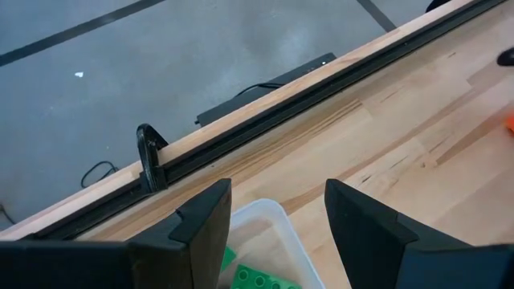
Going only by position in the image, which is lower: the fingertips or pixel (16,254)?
In the image, pixel (16,254) appears lower than the fingertips.
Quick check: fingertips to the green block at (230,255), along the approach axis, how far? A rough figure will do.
Something like 10 cm.
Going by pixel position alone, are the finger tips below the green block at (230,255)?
No.
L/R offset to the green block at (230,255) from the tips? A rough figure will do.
4 cm left.
